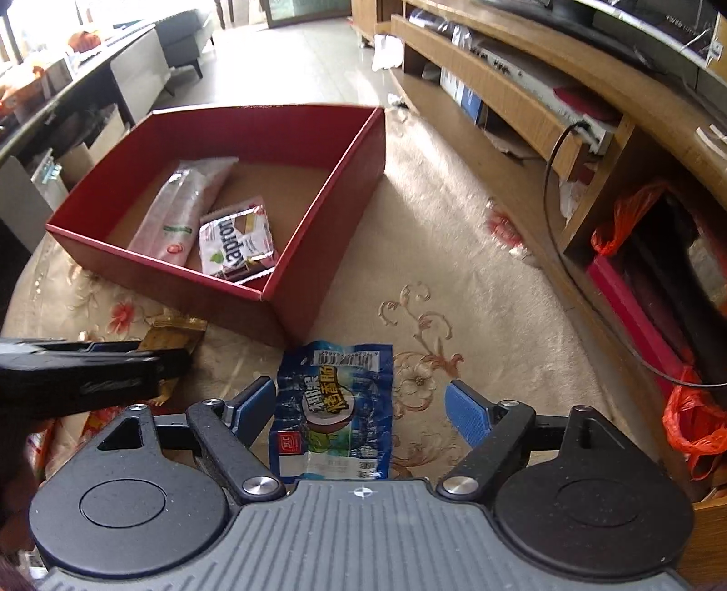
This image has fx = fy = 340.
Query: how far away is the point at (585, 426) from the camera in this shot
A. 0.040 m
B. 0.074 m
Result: B
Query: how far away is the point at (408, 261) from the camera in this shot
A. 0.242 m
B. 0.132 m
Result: A
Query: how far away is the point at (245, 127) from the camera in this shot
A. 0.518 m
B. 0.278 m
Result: B
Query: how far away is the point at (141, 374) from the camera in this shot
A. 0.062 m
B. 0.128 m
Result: B
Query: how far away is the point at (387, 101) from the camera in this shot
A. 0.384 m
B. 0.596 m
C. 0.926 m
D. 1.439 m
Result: C
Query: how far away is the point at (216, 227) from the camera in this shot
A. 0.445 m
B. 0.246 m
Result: B
